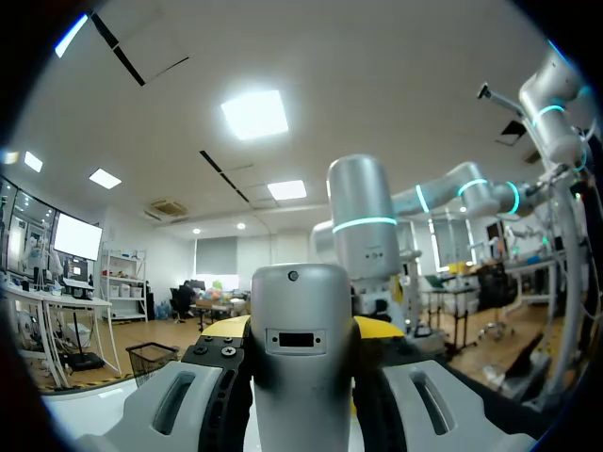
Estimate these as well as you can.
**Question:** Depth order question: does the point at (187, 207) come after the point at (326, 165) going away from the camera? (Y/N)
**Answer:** Y.

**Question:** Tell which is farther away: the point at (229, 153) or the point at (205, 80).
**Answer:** The point at (229, 153).

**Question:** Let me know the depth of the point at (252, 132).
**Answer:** About 2.0 m.

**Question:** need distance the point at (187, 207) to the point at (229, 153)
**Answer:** About 2.1 m.

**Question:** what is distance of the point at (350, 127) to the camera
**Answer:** About 2.1 m.

